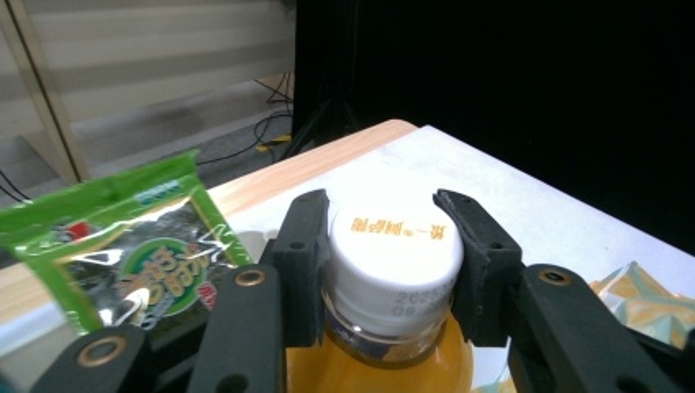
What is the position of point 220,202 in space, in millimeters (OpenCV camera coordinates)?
(-140, 6, 389)

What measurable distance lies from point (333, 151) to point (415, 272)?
0.443 m

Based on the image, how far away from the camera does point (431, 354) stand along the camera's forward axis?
8.7cm

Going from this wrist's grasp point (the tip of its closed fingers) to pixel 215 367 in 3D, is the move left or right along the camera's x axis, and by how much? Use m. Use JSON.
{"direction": "left", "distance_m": 0.028}

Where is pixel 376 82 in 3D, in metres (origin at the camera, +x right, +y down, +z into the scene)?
(0.113, -0.462, 1.437)

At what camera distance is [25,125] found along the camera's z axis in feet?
3.485

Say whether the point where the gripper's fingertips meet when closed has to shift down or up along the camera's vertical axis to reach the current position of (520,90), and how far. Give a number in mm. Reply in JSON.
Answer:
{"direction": "up", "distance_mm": 331}

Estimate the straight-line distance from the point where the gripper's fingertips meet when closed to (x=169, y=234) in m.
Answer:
0.180

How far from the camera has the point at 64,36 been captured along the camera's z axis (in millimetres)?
1050

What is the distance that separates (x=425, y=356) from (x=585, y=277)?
0.363m

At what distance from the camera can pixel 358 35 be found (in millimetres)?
1386

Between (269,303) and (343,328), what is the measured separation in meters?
0.027

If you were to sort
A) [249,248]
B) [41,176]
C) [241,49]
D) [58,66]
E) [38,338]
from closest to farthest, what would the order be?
[38,338] < [249,248] < [58,66] < [41,176] < [241,49]

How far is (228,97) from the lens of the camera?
2014 millimetres

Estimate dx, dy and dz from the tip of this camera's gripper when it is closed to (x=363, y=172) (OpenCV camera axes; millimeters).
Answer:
(9, -38, 335)

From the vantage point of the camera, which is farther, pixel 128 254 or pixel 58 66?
pixel 58 66

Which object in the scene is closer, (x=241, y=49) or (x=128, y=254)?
(x=128, y=254)

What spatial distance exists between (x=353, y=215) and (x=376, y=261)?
0.015m

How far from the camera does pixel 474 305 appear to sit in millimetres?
79

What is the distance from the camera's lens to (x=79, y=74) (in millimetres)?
1126

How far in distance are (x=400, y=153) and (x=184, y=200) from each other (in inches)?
12.65

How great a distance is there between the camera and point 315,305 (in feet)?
0.254

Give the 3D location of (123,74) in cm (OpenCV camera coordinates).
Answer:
(-78.4, -42.7, 123.2)

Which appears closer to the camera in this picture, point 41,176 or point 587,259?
point 587,259

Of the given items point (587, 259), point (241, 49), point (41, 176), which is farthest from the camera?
point (241, 49)

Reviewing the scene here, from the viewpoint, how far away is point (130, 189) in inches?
9.03
